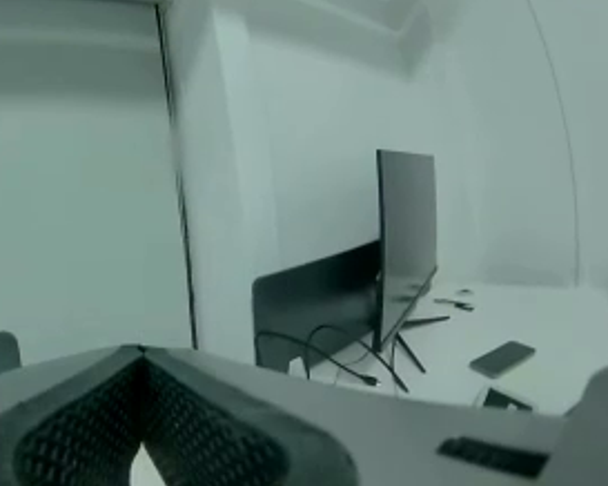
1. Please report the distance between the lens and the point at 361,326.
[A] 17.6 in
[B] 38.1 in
B
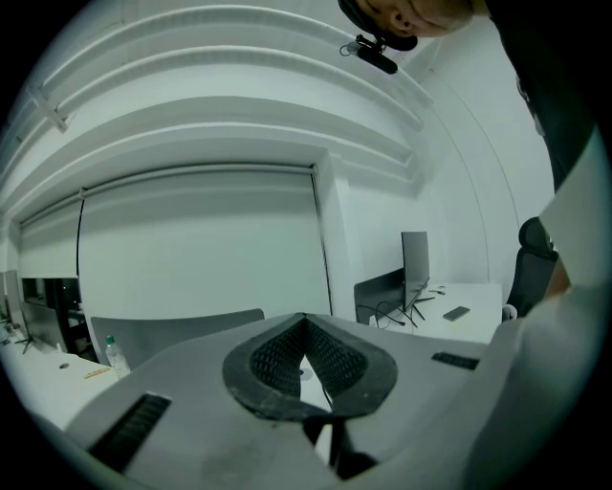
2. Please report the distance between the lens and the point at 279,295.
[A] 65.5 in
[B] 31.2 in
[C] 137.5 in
B
